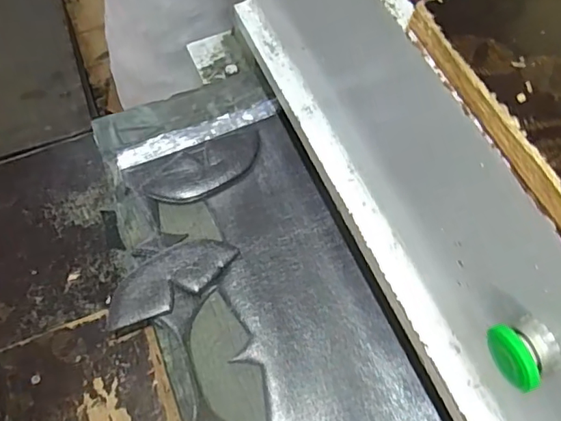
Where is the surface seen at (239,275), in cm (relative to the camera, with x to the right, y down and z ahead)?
(-4.2, 6.8, 55.9)

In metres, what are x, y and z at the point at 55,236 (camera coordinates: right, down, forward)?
(-0.262, 0.031, 0.634)

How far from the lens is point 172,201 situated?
61.2 centimetres

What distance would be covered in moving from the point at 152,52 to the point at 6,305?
2.288 feet

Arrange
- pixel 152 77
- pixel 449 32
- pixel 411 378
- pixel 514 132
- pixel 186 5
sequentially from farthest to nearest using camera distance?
pixel 152 77 → pixel 186 5 → pixel 411 378 → pixel 449 32 → pixel 514 132

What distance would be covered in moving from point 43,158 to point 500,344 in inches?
24.06

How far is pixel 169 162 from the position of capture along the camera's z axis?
0.626 meters

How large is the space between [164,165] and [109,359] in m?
0.221

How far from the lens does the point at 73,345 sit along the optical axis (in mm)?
541

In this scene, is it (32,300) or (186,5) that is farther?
(186,5)

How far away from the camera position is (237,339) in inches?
20.94

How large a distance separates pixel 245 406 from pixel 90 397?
148 millimetres

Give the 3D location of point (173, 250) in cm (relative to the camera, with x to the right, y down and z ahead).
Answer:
(-11.1, 4.2, 56.8)

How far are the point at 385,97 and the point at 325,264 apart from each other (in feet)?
0.854

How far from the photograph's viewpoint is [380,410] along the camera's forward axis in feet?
1.599

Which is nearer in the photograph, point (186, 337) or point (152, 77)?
point (186, 337)

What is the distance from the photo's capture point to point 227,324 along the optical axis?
543 mm

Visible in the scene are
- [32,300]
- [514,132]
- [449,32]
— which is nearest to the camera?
[514,132]

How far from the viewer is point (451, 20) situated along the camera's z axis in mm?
292

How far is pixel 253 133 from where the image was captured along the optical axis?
65.0 cm

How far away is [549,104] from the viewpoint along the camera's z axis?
0.855 ft

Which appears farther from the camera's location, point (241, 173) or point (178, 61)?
point (178, 61)

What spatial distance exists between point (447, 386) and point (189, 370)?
24.4cm
